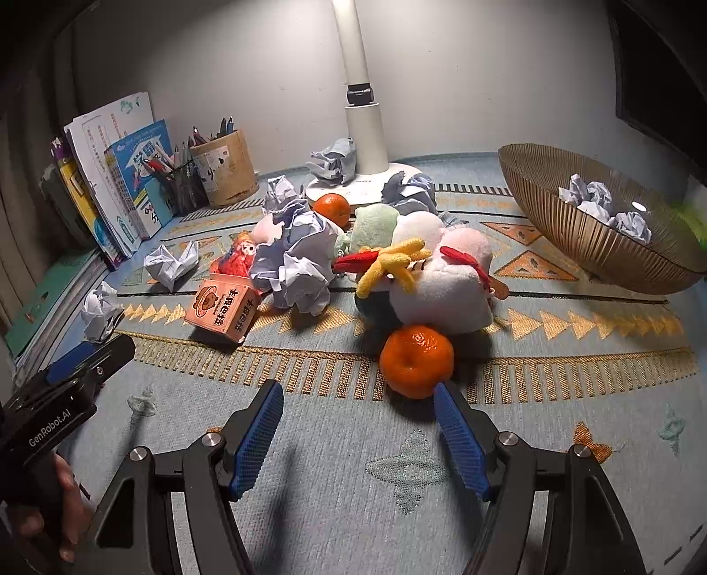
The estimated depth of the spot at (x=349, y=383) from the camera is 157 mm.
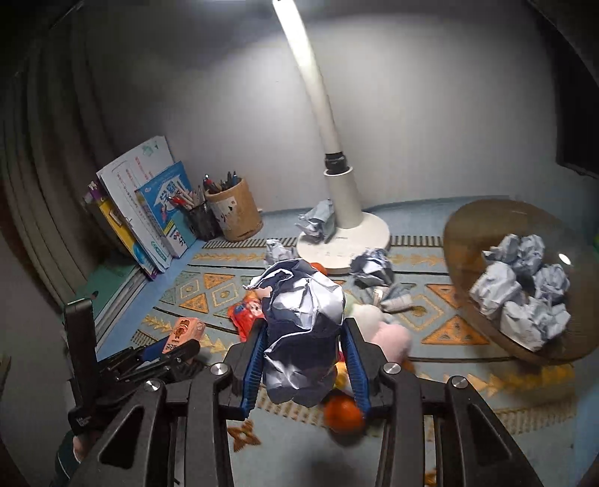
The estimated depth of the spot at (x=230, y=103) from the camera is 371 mm.
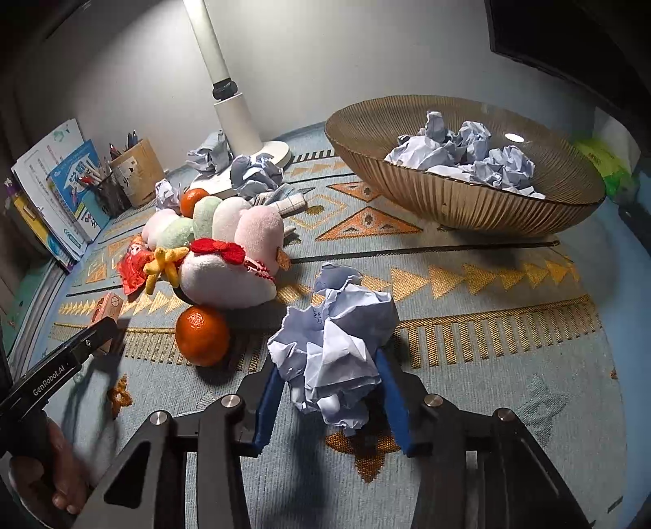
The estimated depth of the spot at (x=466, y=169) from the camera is 143 mm.
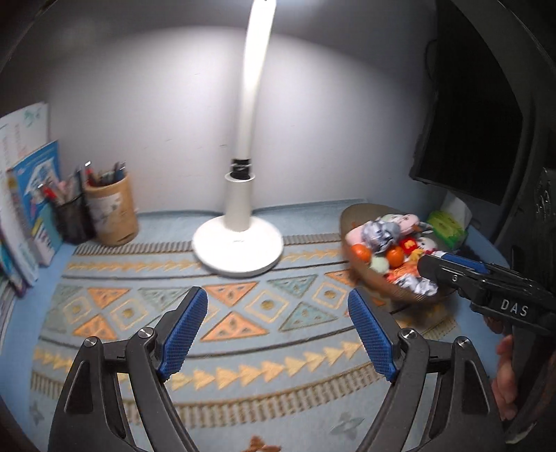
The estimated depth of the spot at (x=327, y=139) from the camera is 416 mm.
